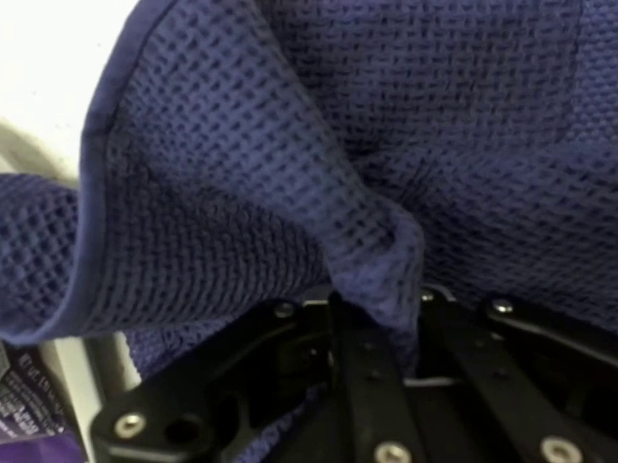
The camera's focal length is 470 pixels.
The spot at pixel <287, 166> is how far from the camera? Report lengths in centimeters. approximately 11.4 cm
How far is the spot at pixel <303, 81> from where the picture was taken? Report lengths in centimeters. approximately 15.1 cm
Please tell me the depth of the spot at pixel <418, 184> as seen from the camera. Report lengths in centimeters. approximately 15.7 cm
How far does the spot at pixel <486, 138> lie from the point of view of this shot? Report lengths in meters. approximately 0.159 m
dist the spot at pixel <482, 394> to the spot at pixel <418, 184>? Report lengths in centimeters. approximately 8.4 cm
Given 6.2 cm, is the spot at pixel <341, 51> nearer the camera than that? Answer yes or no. no
